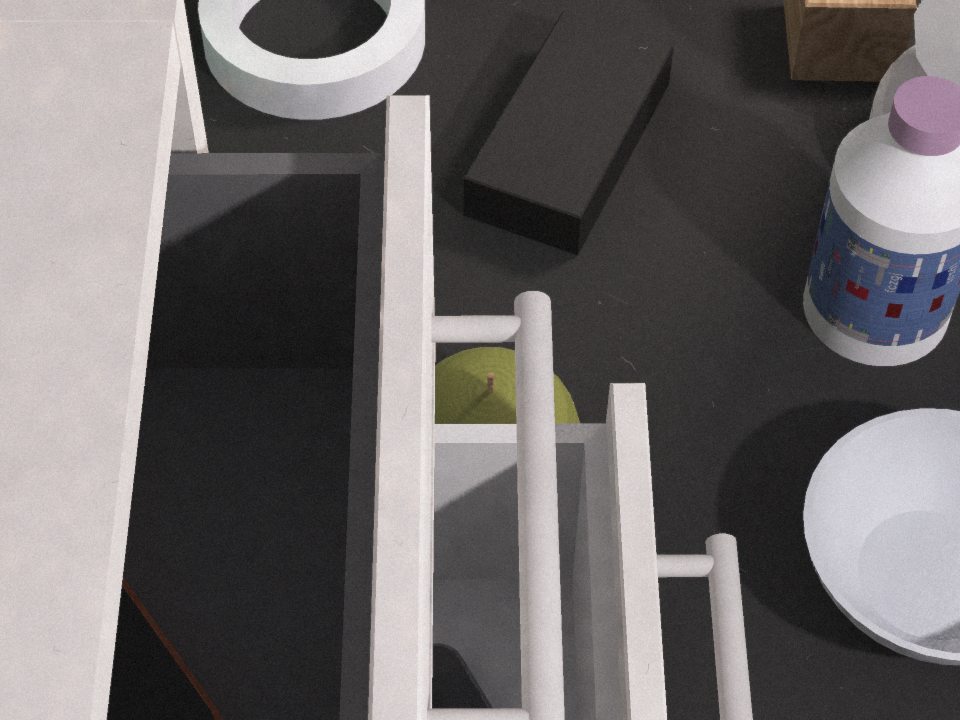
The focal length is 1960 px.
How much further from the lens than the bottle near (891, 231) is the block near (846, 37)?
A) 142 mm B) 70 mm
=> A) 142 mm
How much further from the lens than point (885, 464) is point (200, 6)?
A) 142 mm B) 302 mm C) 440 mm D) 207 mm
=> A) 142 mm
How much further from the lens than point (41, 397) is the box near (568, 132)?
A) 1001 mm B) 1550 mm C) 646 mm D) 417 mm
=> D) 417 mm
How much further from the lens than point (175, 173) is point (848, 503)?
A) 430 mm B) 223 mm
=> B) 223 mm
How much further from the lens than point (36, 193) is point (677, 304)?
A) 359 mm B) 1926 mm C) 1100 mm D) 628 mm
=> A) 359 mm
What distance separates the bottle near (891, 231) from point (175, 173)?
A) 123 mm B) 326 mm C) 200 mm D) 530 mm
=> B) 326 mm
